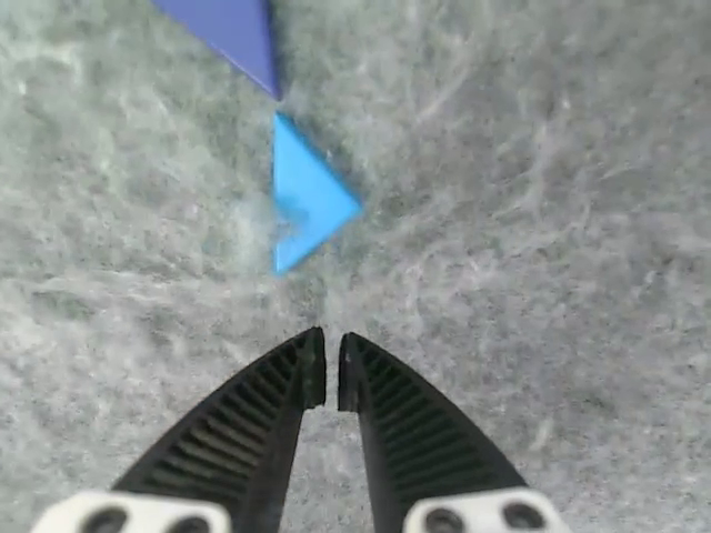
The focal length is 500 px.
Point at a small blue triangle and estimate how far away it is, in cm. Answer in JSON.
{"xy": [312, 199], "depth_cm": 14.2}
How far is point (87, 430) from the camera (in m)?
0.18
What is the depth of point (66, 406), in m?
0.18
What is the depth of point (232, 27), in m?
0.12
